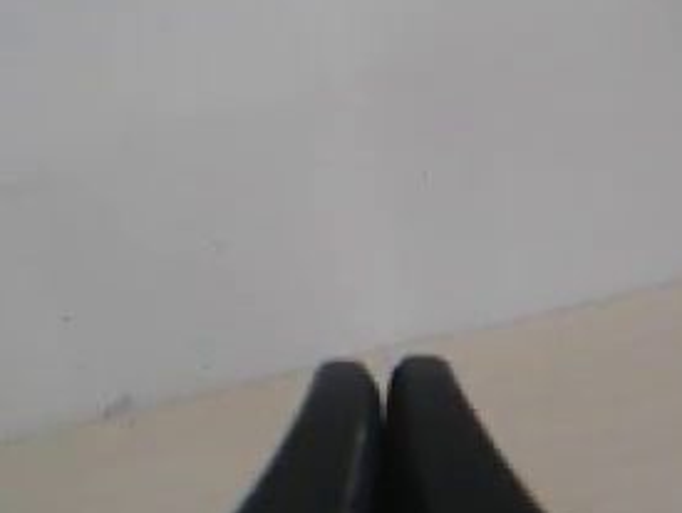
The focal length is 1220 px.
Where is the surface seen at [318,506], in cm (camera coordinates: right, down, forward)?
(-0.2, 1.8, 9.0)

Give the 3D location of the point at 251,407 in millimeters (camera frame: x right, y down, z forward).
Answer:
(-52, 87, 728)

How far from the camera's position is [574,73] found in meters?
0.659

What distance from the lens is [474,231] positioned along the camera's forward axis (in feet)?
2.297

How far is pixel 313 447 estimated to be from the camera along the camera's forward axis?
3.90 inches

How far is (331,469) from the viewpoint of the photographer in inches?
3.76

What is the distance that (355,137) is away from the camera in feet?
2.237

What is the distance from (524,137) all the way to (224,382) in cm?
23.4

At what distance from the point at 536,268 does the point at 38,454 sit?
0.314m

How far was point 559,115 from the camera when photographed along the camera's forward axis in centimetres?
66.9

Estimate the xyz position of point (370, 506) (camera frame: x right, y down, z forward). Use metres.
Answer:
(0.002, 0.018, 0.092)

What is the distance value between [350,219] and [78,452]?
20.9cm

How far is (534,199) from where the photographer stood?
690 millimetres

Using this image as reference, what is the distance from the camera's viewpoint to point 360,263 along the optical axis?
712mm

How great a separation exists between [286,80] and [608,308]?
0.231 metres

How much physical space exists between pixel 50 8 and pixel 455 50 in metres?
0.221

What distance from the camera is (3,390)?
2.488ft

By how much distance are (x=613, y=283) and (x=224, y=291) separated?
0.227 metres

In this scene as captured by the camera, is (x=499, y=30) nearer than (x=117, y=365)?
Yes
